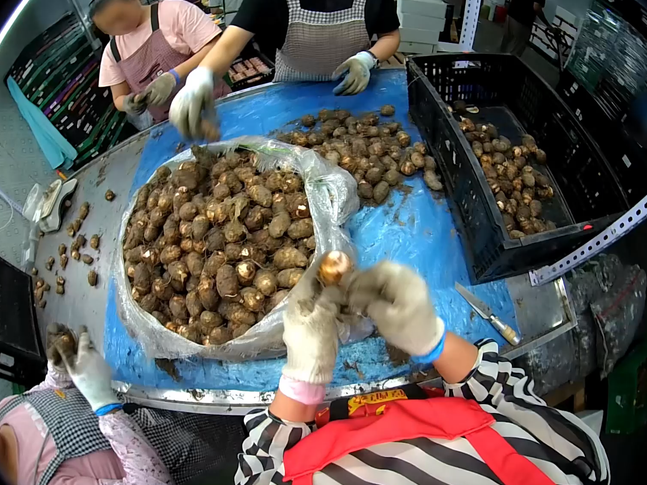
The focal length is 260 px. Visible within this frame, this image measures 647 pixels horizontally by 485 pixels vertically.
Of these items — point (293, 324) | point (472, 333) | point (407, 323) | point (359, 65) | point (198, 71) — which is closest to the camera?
point (407, 323)

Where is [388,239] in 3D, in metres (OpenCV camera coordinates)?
(0.150, -0.007, 0.592)

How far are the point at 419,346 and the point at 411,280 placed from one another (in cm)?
8.0

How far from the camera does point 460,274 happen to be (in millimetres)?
535

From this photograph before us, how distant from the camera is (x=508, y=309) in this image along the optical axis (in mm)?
485

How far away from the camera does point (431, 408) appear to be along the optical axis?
23.6cm

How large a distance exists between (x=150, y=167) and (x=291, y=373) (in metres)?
0.993

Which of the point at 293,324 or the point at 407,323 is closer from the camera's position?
the point at 407,323

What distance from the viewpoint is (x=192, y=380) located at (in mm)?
495

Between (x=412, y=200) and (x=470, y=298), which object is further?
(x=412, y=200)

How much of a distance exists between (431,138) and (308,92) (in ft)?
1.698

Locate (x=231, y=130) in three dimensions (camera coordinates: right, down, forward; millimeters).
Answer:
(-333, -401, 838)

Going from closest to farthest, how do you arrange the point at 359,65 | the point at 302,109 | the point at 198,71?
the point at 198,71, the point at 359,65, the point at 302,109

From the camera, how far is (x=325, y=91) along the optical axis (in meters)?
0.883

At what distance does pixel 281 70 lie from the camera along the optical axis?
2.733 ft

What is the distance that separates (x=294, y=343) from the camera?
28.7cm

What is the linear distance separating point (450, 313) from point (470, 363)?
247 mm

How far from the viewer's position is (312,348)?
0.908 ft

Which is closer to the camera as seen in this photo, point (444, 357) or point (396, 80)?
point (444, 357)

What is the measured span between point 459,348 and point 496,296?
0.324 m

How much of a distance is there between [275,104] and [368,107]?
34.1 cm

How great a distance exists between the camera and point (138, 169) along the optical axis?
2.866 feet

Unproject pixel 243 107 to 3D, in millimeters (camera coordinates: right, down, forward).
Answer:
(-313, -524, 890)
